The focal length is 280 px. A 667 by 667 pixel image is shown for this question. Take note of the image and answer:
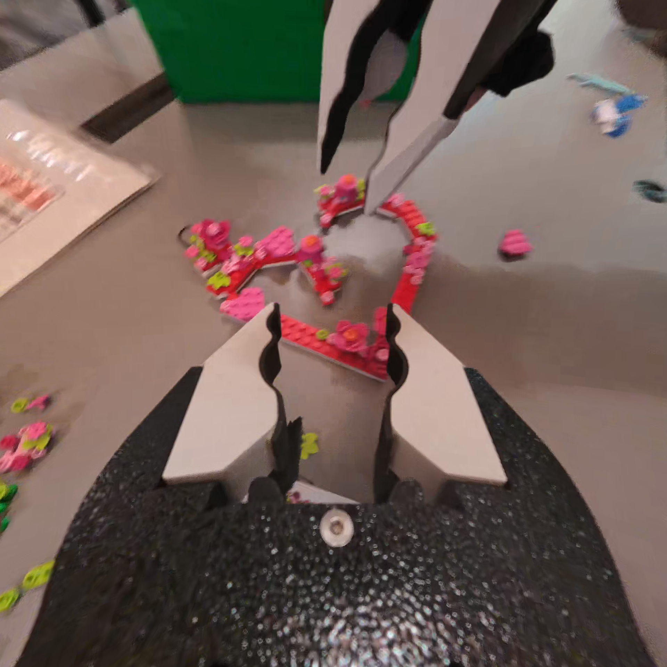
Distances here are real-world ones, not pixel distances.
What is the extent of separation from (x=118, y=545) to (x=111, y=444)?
15.5 cm

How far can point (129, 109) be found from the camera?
0.989 ft

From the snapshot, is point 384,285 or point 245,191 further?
point 245,191

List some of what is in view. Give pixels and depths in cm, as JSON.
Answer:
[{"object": "green bin", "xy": [234, 47], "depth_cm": 27.0}, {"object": "lime leaf", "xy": [308, 445], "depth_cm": 17.3}]

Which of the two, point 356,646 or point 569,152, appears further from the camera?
point 569,152

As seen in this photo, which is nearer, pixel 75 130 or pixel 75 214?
pixel 75 214

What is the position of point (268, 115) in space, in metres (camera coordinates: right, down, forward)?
(-0.073, -0.242, 0.311)

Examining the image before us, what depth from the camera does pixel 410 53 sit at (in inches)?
11.55

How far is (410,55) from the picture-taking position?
294mm

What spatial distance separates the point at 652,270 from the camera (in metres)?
0.249

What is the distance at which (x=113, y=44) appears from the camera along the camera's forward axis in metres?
0.351

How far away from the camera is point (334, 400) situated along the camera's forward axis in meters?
0.188

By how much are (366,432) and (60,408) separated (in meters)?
0.194

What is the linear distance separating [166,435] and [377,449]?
0.135 metres

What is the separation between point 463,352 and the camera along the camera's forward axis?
0.208m

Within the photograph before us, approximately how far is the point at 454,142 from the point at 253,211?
0.238 metres

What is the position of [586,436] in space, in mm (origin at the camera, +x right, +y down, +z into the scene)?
(169, 69, 187)

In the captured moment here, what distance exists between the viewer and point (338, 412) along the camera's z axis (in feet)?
0.607
